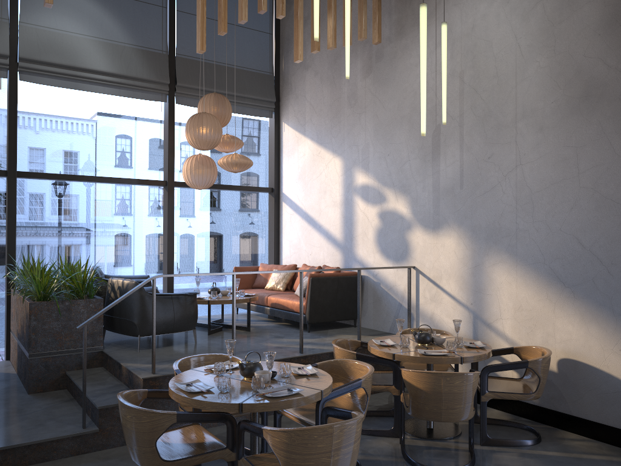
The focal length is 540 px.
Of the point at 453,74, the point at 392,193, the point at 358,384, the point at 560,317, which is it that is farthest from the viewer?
the point at 392,193

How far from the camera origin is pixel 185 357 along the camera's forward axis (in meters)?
4.31

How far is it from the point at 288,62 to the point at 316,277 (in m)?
3.97

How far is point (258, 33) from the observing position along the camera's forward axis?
885 centimetres

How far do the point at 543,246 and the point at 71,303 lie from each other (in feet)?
15.2

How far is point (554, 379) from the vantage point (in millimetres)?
4916

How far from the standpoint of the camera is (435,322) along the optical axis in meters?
6.12

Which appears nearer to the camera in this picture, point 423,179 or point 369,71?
point 423,179

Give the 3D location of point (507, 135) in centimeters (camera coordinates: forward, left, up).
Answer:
(535, -197, 97)

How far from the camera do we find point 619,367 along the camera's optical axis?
14.6 feet

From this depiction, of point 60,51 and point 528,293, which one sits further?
point 60,51

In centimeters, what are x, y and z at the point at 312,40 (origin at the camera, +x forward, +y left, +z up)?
(613, -2, 219)

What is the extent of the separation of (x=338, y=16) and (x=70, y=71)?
3773mm

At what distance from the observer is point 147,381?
4.54m

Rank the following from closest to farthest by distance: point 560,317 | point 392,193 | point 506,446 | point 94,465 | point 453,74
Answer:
1. point 94,465
2. point 506,446
3. point 560,317
4. point 453,74
5. point 392,193

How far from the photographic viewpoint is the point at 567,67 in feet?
15.9

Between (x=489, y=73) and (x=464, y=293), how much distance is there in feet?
7.62

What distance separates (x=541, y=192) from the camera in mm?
5040

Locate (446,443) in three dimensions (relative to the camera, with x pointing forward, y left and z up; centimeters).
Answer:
(449, -113, -176)

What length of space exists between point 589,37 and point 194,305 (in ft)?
15.3

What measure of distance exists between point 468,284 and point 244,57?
527 cm

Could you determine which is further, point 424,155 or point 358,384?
point 424,155

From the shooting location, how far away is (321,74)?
26.4 ft
